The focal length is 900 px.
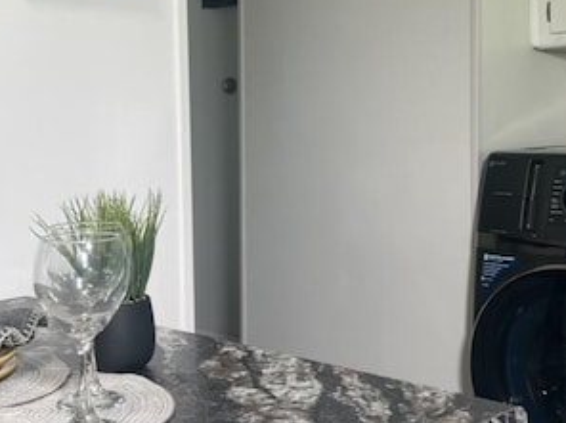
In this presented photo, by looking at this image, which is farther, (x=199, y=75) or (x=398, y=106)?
(x=199, y=75)

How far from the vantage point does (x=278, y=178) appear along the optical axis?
3.05 meters

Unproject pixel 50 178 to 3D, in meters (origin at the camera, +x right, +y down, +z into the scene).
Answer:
(-0.41, -0.06, 1.59)

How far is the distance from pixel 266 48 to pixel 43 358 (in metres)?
2.01

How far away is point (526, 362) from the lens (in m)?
2.32

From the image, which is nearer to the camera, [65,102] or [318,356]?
[65,102]

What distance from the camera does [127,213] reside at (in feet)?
4.10

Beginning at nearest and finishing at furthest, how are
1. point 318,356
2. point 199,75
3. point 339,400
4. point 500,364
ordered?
point 339,400, point 500,364, point 318,356, point 199,75

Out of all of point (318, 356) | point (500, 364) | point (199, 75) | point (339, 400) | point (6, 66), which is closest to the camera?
point (339, 400)

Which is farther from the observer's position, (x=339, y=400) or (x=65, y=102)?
(x=65, y=102)

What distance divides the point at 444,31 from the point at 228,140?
1.51 metres

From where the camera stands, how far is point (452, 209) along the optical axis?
2.56m

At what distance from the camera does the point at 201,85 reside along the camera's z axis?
389 cm

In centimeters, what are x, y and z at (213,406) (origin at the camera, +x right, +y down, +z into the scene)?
(-8, 21, 100)

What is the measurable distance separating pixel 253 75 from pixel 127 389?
84.8 inches

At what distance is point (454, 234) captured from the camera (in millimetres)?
2564

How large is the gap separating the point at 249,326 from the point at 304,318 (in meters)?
0.28

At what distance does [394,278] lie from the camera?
2746 millimetres

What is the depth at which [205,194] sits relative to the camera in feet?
12.8

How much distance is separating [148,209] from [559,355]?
3.73 ft

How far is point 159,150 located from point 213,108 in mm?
2154

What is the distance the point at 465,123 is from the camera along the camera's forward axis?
2.49 meters

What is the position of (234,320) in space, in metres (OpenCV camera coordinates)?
(-0.21, 0.47, 3.96)
